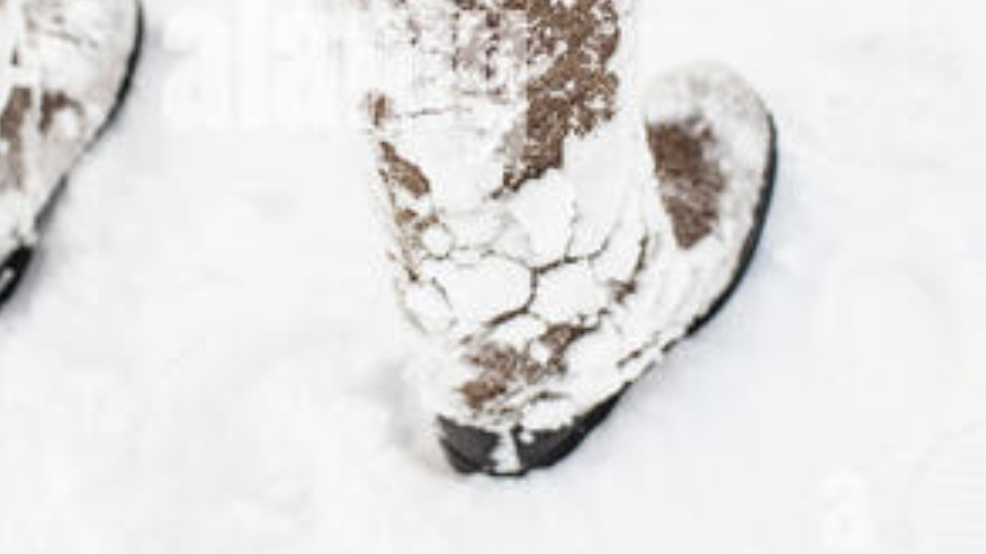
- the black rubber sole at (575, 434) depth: 1.4m.
